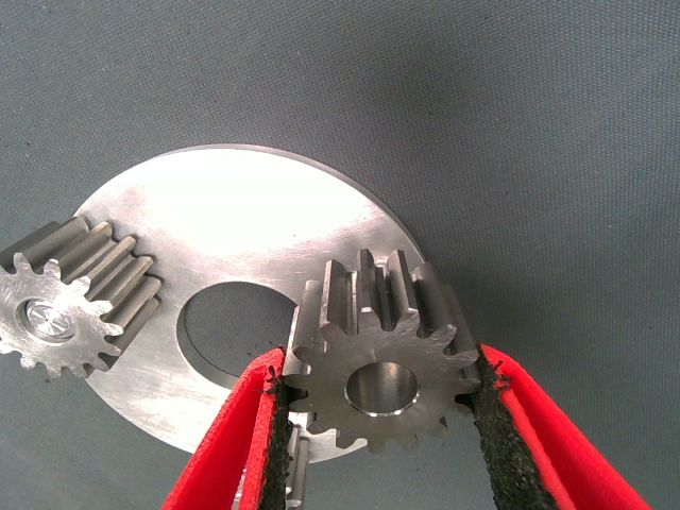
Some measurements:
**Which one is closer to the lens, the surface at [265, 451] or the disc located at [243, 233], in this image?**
The surface at [265, 451]

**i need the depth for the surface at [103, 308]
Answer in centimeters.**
10.9 cm

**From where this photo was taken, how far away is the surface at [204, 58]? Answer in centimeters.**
11.2 cm

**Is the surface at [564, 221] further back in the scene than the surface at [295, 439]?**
No

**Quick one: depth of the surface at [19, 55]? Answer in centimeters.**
11.4 cm

